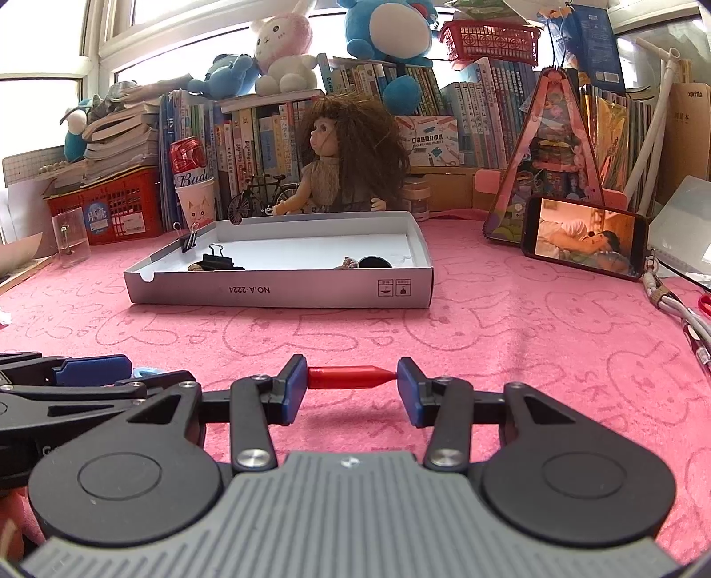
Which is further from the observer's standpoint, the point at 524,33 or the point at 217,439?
the point at 524,33

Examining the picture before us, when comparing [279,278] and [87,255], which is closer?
[279,278]

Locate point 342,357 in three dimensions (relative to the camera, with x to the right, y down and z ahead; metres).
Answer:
(-0.005, 0.049, 0.217)

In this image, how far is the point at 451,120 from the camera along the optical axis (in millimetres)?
544

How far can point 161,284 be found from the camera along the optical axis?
0.283m

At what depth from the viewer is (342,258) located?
391 millimetres

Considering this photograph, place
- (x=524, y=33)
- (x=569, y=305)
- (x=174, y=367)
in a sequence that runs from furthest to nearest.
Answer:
(x=524, y=33) > (x=569, y=305) > (x=174, y=367)

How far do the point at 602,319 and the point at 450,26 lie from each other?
627mm

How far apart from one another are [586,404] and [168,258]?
0.438 metres

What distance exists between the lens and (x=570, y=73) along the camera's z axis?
1.575ft

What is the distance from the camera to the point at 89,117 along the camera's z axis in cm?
56.9

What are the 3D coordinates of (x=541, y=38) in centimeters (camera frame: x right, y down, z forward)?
(44.8, -57.6, 52.1)

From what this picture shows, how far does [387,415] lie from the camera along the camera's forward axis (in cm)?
16.5

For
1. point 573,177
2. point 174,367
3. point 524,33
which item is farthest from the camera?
point 524,33

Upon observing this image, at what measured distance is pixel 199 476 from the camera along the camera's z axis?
4.7 centimetres

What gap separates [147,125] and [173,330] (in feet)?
1.794

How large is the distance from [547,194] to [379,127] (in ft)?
0.854

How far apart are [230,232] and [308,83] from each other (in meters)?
0.356

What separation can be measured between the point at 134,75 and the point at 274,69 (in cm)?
54.4

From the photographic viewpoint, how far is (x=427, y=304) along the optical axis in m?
0.269

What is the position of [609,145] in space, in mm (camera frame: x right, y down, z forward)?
(520, -277, 472)

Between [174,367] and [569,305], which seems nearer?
[174,367]

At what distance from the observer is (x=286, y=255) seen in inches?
16.24
